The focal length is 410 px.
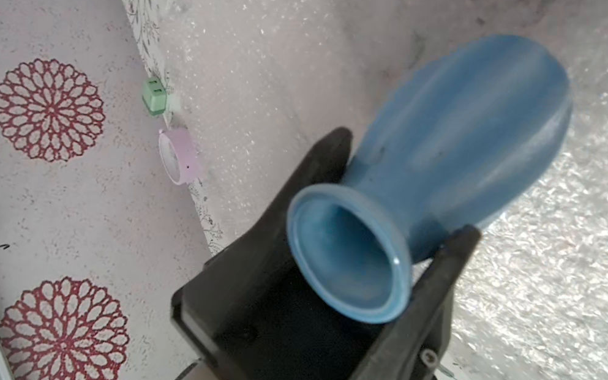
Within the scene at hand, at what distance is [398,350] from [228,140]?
1.490 ft

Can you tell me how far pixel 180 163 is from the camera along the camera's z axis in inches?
24.76

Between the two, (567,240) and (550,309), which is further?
(550,309)

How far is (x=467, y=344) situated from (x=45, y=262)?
0.638 metres

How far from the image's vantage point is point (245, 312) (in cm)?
14.6

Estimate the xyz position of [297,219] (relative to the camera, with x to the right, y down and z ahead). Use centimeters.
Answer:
(-0.2, 0.8, 12.2)

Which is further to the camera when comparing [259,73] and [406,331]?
[259,73]

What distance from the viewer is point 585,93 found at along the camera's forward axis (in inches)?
8.67

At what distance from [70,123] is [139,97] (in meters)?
0.132

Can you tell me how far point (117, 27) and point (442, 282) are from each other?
0.807 metres

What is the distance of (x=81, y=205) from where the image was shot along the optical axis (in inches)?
26.96

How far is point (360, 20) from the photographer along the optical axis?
316 millimetres

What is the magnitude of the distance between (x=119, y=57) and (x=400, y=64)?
2.075 feet

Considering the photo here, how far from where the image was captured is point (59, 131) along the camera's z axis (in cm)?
68.0

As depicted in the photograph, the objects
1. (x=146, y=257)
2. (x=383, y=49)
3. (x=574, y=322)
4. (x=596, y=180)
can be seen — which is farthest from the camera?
(x=146, y=257)

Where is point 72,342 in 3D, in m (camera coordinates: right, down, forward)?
(-0.391, 0.240, 0.653)

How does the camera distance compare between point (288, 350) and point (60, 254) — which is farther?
point (60, 254)

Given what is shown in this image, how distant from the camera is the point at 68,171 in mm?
679

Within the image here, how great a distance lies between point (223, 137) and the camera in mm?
548

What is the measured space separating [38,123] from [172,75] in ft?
0.851

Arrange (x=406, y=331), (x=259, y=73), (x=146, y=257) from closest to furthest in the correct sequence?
1. (x=406, y=331)
2. (x=259, y=73)
3. (x=146, y=257)

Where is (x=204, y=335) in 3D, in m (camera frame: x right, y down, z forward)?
(-0.036, 0.048, 0.141)

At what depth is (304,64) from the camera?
1.243 feet
